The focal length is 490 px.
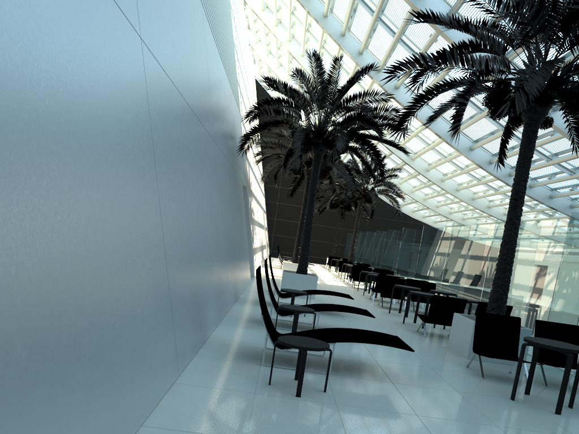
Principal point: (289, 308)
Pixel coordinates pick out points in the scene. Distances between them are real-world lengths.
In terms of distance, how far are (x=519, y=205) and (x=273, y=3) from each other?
18.9 metres

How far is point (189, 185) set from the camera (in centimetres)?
654

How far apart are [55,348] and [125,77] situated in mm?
2604

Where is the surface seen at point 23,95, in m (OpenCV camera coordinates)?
(-1.27, -1.02, 2.36)

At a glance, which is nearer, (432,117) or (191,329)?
(191,329)

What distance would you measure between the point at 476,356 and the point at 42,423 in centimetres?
740

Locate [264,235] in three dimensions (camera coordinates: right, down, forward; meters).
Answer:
(-1.57, -4.65, 31.51)

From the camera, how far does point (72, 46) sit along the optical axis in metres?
2.99

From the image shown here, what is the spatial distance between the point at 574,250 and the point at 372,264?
17076 millimetres

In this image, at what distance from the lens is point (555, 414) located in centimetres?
571

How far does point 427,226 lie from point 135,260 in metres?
14.0

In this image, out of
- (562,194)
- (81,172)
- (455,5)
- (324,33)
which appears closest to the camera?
(81,172)

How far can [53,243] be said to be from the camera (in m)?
2.55

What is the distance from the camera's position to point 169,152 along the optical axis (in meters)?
5.49

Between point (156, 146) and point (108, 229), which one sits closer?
point (108, 229)

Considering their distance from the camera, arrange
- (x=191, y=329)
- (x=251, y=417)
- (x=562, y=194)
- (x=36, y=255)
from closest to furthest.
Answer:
(x=36, y=255)
(x=251, y=417)
(x=191, y=329)
(x=562, y=194)

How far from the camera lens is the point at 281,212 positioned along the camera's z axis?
3834cm

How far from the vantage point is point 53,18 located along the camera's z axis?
109 inches

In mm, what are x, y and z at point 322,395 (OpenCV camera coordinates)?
(339, 909, 5136)

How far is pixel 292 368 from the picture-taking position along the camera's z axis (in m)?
5.99

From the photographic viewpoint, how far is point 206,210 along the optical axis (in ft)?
25.7

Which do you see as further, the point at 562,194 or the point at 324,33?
the point at 324,33

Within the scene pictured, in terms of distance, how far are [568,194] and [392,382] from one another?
16435mm
